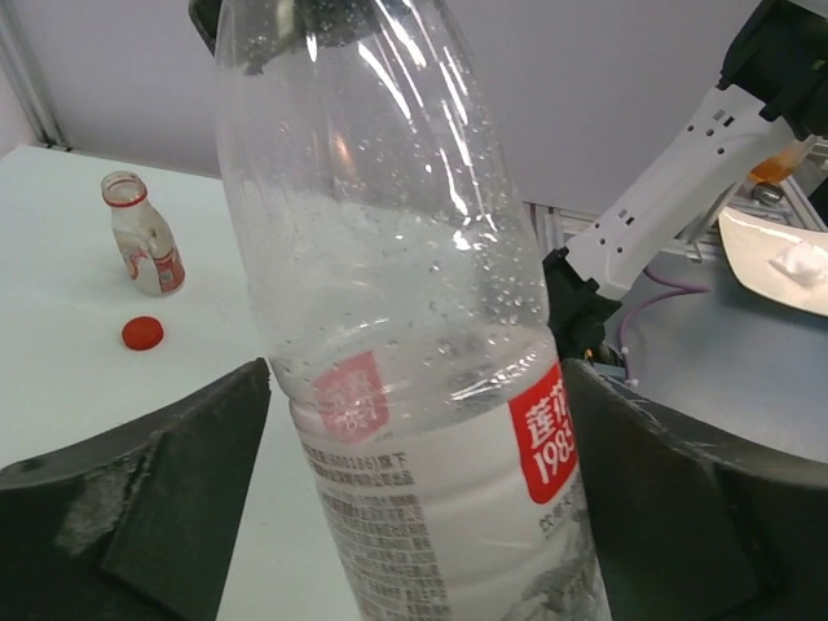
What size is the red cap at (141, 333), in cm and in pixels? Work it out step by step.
Physical size: about 4.0 cm
Opposite edges: (125, 342), (160, 324)
Size in the image = sqrt((160 - 125)^2 + (342 - 324)^2) = 39 px
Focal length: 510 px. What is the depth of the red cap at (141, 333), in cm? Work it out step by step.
Depth = focal length * physical size / size in the image = 510 * 4.0 / 39 = 52.3 cm
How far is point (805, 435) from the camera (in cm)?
58.8
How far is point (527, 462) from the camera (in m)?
0.100
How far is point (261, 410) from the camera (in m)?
0.145
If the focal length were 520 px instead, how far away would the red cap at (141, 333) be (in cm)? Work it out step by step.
Depth = focal length * physical size / size in the image = 520 * 4.0 / 39 = 53.3 cm
